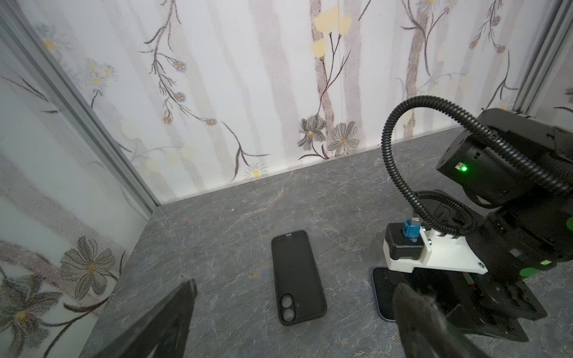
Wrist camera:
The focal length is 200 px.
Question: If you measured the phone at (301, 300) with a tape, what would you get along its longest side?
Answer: 14.9 cm

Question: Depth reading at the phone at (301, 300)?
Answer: 31.4 cm

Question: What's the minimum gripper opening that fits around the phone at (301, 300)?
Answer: 7.6 cm

